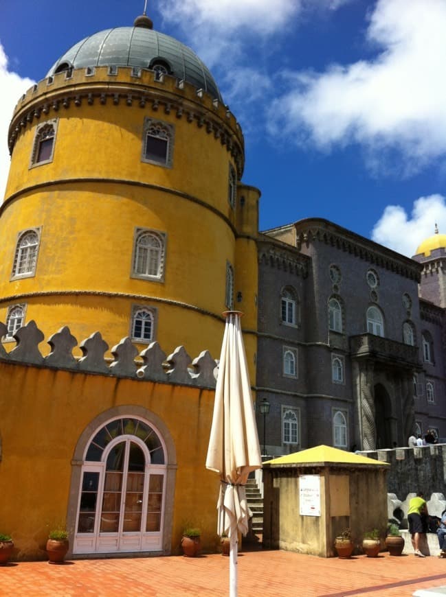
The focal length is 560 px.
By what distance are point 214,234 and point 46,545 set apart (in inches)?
589

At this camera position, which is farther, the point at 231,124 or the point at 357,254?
the point at 357,254

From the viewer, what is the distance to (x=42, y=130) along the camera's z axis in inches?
923

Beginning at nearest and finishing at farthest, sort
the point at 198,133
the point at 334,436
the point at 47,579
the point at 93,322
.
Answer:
the point at 47,579 < the point at 93,322 < the point at 198,133 < the point at 334,436

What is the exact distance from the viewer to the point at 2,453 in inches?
451

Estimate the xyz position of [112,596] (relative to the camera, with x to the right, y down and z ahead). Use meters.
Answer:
(-1.71, 4.60, 8.68)

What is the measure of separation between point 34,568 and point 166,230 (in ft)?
45.7

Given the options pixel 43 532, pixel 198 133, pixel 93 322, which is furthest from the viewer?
pixel 198 133

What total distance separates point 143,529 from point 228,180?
55.6 ft

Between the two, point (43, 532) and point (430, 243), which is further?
point (430, 243)

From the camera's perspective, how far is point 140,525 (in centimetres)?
1270

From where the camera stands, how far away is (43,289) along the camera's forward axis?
811 inches

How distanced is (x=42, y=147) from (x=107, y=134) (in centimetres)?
304

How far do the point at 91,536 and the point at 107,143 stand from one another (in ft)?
49.9

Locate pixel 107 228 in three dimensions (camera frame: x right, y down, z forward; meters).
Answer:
(-4.36, -2.63, 21.27)

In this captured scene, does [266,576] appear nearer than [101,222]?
Yes

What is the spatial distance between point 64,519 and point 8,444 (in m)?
2.00

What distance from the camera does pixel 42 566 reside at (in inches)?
429

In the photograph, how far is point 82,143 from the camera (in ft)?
73.1

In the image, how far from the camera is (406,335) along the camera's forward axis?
37.9 meters

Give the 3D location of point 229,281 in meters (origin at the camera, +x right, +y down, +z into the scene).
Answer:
(0.31, -0.79, 25.30)

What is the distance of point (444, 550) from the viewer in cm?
1426

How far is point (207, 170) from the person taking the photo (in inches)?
949
